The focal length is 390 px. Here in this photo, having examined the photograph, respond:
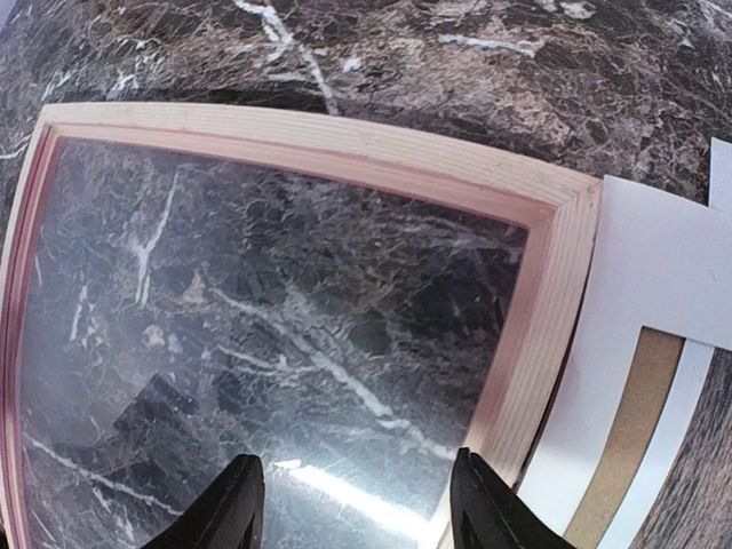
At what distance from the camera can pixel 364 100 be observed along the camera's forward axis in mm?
154

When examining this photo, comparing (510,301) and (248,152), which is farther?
(248,152)

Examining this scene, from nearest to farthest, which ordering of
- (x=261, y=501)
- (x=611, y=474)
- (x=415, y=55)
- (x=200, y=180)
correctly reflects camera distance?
(x=261, y=501), (x=611, y=474), (x=415, y=55), (x=200, y=180)

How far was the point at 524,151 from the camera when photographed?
0.135 m

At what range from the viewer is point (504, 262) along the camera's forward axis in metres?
0.136

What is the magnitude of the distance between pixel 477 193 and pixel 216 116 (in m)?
0.112

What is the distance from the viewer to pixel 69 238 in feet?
0.668

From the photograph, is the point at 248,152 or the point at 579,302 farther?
the point at 248,152

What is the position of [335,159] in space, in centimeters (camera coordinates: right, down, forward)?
(-0.8, -4.7, 15.5)

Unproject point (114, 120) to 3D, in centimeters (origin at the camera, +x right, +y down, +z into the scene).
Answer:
(-12.9, -8.3, 17.2)

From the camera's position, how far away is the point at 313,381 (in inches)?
6.01

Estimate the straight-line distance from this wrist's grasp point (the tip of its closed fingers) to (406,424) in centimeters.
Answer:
5.2

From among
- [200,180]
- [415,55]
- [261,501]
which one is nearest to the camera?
[261,501]

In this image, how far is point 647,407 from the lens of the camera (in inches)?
4.38

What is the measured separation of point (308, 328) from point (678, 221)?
15.1 centimetres

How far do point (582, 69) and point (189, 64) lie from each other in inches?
7.80

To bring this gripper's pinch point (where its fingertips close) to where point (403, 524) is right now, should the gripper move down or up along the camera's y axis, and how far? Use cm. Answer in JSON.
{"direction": "down", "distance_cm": 5.1}

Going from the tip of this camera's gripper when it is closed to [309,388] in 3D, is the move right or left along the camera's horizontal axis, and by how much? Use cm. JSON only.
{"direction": "left", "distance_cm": 1.9}

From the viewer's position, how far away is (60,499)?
20.3cm

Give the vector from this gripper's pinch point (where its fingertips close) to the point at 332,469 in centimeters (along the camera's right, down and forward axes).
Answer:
(-1.0, 2.8, 5.5)

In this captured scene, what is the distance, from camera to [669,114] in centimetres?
11.8

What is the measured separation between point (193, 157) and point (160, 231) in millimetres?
41

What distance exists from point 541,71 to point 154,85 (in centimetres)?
20.4

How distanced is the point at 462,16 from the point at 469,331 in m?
0.136

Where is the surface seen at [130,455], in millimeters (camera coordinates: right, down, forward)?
(-127, 101, 180)

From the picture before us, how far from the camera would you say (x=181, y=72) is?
0.607 feet

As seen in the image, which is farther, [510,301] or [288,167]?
[288,167]
